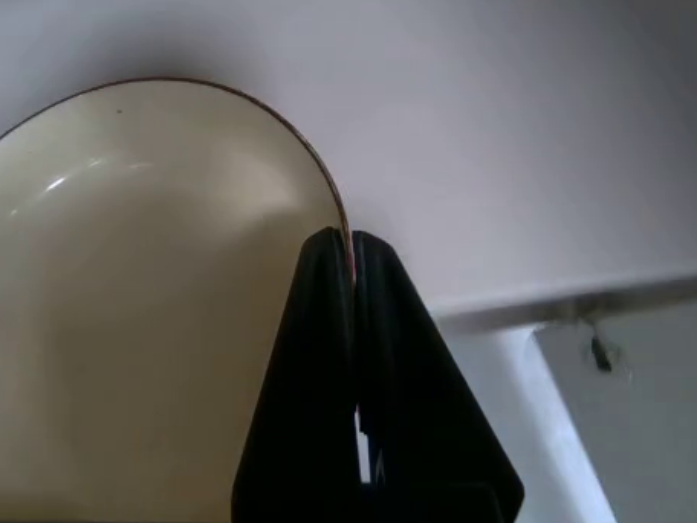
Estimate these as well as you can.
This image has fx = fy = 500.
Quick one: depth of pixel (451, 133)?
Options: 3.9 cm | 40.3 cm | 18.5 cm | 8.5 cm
18.5 cm
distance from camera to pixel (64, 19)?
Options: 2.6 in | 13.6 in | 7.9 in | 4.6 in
7.9 in
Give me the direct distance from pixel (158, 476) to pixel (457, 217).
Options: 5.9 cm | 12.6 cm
12.6 cm
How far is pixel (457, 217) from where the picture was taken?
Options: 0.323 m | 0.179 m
0.179 m
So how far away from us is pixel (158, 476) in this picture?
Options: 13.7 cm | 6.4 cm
13.7 cm
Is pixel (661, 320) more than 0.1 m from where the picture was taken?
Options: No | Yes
Yes
